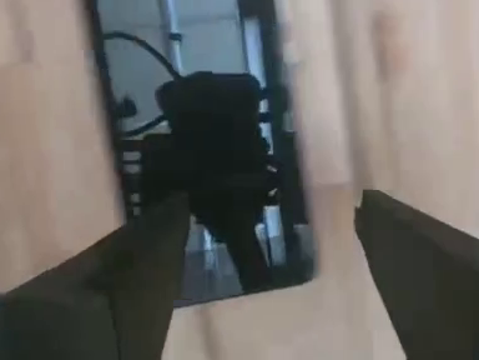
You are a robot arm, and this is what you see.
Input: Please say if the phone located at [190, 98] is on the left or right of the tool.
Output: left
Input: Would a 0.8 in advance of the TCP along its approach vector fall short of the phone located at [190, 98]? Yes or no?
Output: yes
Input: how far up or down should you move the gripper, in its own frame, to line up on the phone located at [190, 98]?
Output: up: 0.7 in
